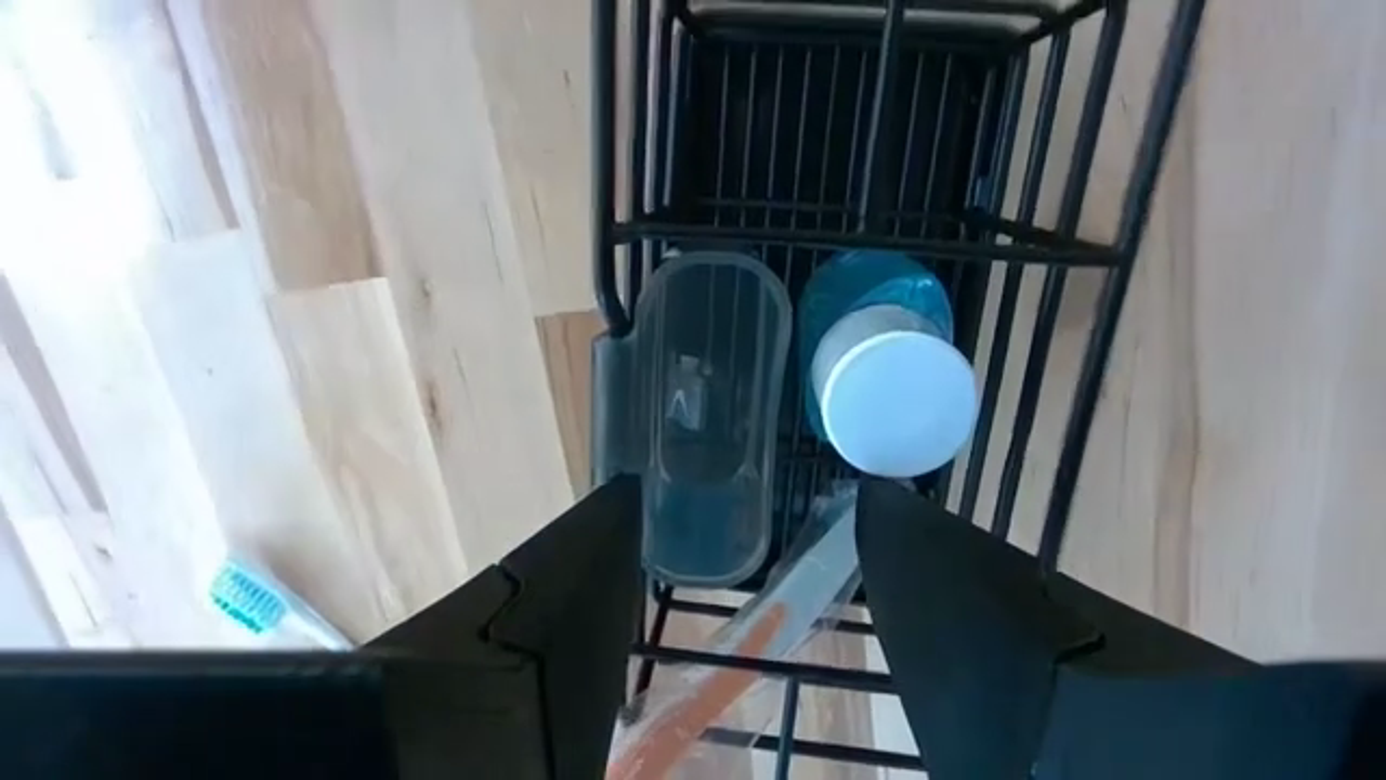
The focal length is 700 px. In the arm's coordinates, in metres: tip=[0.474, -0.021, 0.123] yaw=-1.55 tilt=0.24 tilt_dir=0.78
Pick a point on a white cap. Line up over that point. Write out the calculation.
White cap: at (893, 395)
Where the gripper would land: (767, 496)
Gap right in the image ≈ 0.019 m
Gap up in the image ≈ 0.020 m
Image right, in the arm's axes = (cos(yaw), sin(yaw)) = (cos(-1.55), sin(-1.55)) = (0.021, -1.000)
Image up, in the arm's axes = (-sin(yaw), cos(yaw)) = (1.000, 0.021)
Move = gap right * image right + gap up * image up = 0.019 * (0.021, -1.000) + 0.020 * (1.000, 0.021) = (0.020, -0.019) m
New position = tip + move = (0.474, -0.021) + (0.020, -0.019) = (0.494, -0.040) m
Length of the move = sqrt(0.020^2 + (-0.019)^2) = 0.028 m
Already lined up (within 0.02 m)? 0.028 >= 0.02, so no
